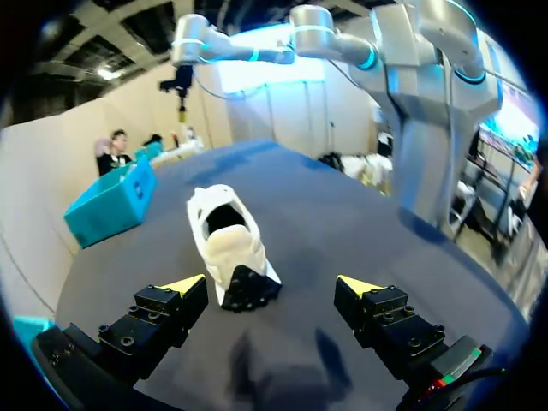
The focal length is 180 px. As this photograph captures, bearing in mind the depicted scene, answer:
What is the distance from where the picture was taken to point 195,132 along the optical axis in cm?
202.9

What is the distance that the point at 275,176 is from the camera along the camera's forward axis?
1.892 feet

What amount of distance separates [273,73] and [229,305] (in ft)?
6.075

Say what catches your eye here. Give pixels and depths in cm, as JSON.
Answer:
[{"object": "shoe", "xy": [229, 253], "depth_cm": 18.0}]

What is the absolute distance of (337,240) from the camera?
312 mm

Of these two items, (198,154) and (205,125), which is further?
(205,125)

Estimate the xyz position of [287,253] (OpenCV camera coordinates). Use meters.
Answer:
(0.025, 0.075, 0.302)

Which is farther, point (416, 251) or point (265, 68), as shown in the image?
point (265, 68)

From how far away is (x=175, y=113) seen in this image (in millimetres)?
1870

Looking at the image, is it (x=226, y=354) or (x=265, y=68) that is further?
(x=265, y=68)

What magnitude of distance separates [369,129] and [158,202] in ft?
9.917

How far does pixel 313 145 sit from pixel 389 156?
3.646 feet

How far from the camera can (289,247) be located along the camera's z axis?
312mm

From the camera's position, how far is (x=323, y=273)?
0.258 m

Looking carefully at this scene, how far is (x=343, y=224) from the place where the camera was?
345 mm

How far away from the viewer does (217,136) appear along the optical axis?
6.957 ft

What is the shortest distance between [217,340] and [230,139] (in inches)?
91.18

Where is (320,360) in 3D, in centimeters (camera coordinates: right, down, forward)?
(5.5, 17.2, 14.9)
